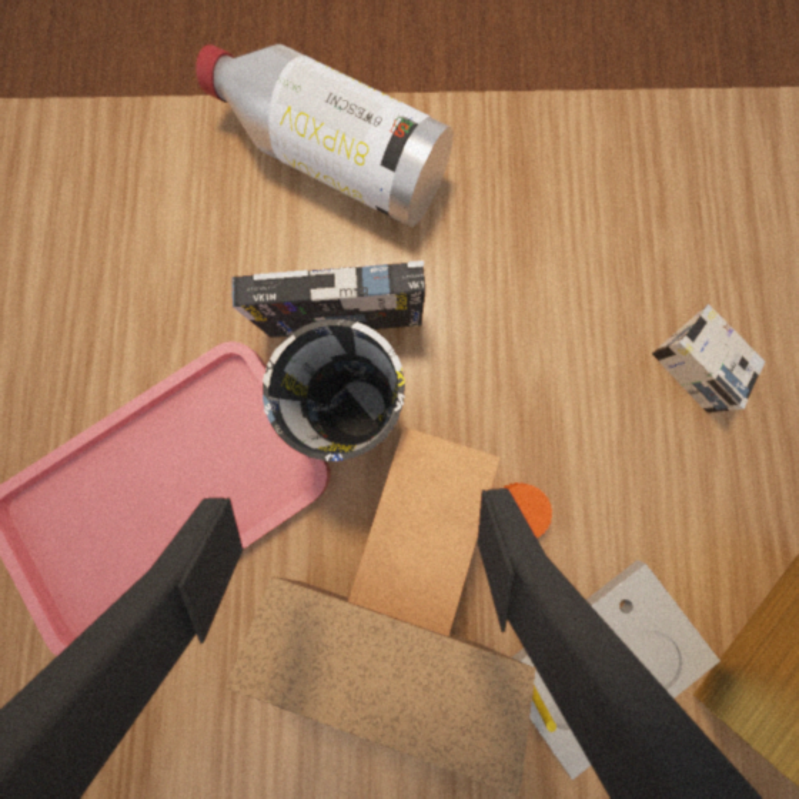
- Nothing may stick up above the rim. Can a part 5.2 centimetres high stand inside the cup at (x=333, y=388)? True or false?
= true
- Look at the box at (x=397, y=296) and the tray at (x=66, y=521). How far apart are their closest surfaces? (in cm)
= 1.5
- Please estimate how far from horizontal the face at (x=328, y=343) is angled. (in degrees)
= 85
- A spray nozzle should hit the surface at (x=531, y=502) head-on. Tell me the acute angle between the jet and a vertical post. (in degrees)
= 0
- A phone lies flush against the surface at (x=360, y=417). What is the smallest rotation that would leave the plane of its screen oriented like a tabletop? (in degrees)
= 0
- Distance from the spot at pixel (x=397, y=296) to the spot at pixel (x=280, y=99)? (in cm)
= 15.1
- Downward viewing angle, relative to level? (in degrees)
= 83
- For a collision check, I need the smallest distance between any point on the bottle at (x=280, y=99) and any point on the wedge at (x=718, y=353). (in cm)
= 19.9
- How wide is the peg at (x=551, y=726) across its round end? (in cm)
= 0.5
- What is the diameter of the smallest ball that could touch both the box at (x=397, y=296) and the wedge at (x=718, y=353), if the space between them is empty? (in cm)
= 17.0
